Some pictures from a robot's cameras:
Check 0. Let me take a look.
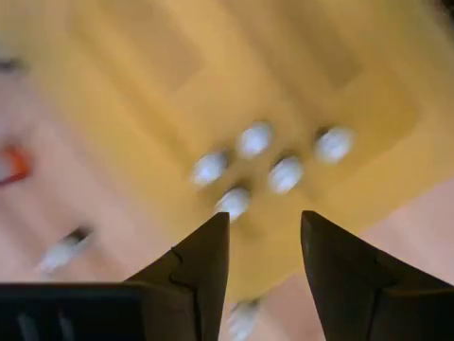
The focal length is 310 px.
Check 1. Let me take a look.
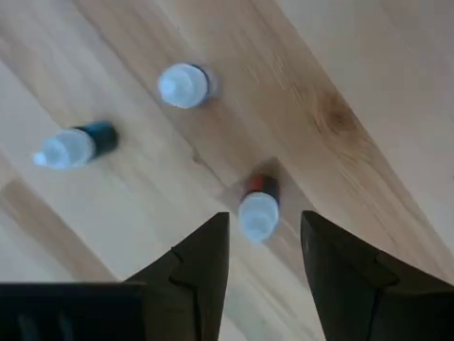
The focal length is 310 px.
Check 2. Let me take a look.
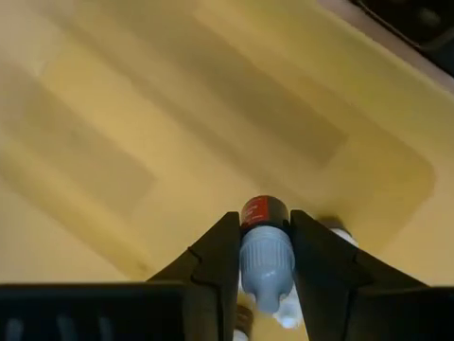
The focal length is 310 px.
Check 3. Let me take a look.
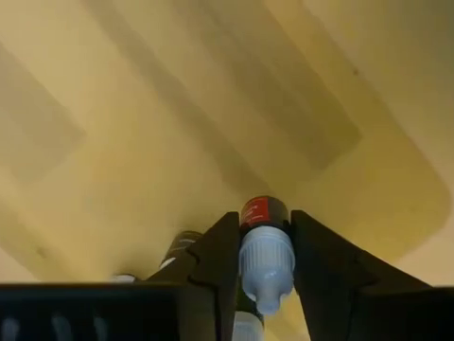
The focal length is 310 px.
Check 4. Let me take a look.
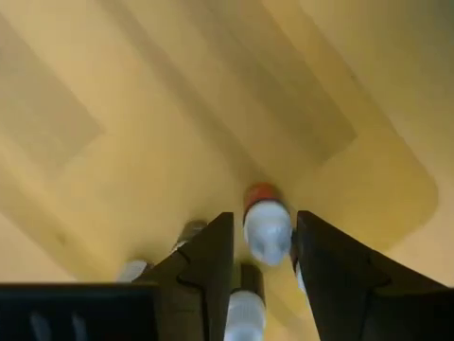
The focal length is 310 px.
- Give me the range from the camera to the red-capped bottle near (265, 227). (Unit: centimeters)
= 10.6
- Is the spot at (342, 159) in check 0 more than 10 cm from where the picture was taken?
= Yes.
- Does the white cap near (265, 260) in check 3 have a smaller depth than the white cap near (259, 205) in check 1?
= Yes.
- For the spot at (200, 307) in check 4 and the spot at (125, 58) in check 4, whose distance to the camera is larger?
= spot at (125, 58) in check 4
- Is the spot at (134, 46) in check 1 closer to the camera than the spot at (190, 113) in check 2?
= Yes.
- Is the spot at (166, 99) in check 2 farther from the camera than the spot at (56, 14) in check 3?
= Yes.
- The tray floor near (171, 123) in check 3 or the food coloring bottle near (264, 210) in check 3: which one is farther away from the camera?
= tray floor
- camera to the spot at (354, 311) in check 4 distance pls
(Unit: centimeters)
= 6.3
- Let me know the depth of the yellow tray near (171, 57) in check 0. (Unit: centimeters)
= 23.1
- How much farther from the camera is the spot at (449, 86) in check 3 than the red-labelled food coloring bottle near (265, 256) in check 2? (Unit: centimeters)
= 3.2
